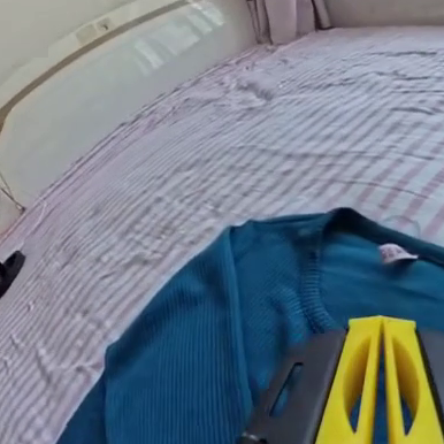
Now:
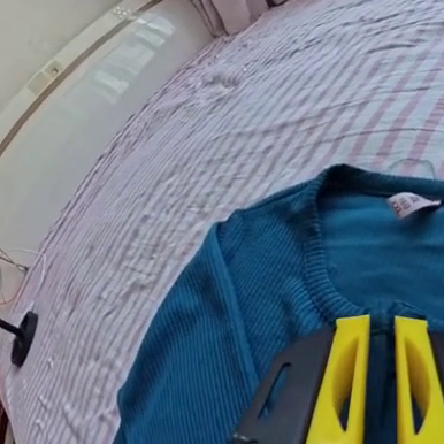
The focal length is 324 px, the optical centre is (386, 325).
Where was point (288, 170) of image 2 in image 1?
[301, 197]
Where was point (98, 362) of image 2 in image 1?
[85, 318]
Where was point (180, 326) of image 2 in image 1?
[181, 304]
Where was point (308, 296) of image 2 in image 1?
[300, 306]
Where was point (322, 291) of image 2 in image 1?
[312, 305]
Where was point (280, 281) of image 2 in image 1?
[278, 289]
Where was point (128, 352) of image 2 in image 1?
[120, 316]
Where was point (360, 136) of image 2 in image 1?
[368, 186]
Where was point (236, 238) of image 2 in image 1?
[246, 244]
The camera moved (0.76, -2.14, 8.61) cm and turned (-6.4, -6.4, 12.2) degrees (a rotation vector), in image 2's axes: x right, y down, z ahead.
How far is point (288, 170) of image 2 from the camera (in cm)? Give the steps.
Same point in image 1: (301, 197)
Lens distortion: too large to triangulate
Depth ~ 48.4 cm
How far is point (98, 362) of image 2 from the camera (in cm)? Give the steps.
Same point in image 1: (85, 318)
Lens distortion: too large to triangulate
Depth ~ 50.7 cm
